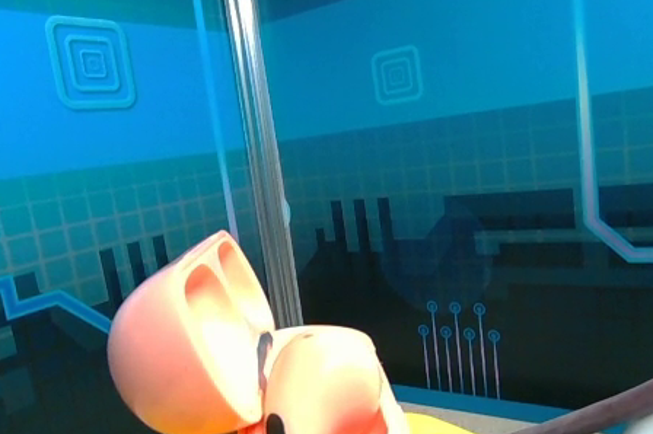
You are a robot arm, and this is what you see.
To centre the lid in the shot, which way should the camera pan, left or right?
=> left
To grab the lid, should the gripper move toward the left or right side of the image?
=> left
